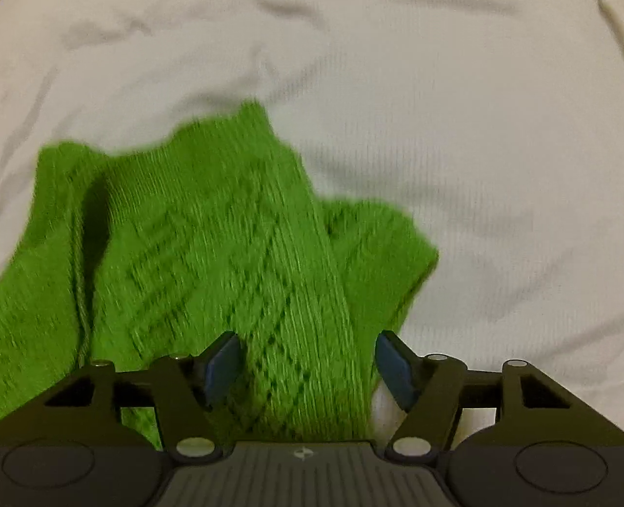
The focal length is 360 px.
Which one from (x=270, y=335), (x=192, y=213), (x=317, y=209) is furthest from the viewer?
(x=192, y=213)

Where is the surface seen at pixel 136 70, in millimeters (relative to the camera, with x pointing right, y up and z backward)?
(-159, 169, -277)

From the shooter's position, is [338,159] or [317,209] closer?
[317,209]

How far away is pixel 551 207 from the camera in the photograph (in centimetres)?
18.7

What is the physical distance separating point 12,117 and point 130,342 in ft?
1.143

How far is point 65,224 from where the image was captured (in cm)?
19.9

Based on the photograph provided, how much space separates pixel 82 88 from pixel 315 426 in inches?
14.22

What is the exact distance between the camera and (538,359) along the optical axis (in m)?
0.172

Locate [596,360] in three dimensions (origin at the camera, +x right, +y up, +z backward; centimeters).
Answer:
(16.9, -6.2, -16.0)

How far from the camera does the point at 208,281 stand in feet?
0.562

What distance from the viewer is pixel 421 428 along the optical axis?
63mm

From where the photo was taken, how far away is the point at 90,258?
0.656 feet

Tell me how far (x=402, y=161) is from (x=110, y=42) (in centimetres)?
32.4

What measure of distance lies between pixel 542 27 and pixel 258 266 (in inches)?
11.47

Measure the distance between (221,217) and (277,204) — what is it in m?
0.036

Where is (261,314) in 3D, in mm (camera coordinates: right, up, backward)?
(-21, -25, -151)

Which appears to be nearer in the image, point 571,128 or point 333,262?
point 333,262

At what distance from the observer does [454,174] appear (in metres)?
0.206

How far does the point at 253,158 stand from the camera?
20.0 centimetres

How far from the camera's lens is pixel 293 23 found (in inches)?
10.07

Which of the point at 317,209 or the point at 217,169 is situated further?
the point at 217,169

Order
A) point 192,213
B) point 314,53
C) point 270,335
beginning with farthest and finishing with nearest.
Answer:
1. point 314,53
2. point 192,213
3. point 270,335

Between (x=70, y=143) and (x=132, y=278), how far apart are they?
0.140 meters
